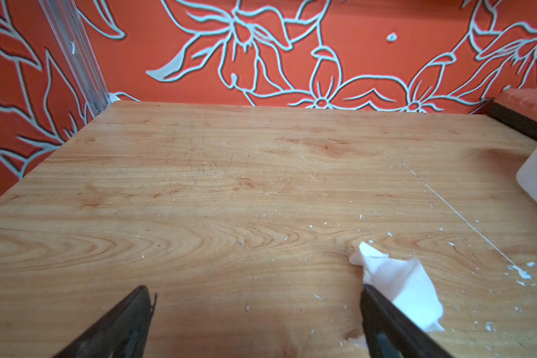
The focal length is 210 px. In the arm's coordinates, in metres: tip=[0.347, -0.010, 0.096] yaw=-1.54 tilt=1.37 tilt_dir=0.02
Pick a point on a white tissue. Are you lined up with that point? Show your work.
White tissue: at (399, 278)
Going straight down, the gripper lands at: (252, 353)
Error right in the picture ~ 0.115 m
Error up in the picture ~ 0.037 m
Picture right, in the arm's axes = (cos(yaw), sin(yaw)) = (cos(-1.54), sin(-1.54)) = (0.031, -1.000)
Picture up, in the arm's axes = (-sin(yaw), cos(yaw)) = (1.000, 0.031)
Move = error right * picture right + error up * picture up = 0.115 * (0.031, -1.000) + 0.037 * (1.000, 0.031) = (0.041, -0.114) m
New position = tip + move = (0.347, -0.010) + (0.041, -0.114) = (0.388, -0.124) m
Distance to move = sqrt(0.041**2 + (-0.114)**2) = 0.121 m
Lined up (within 0.02 m)? 0.121 >= 0.02, so no
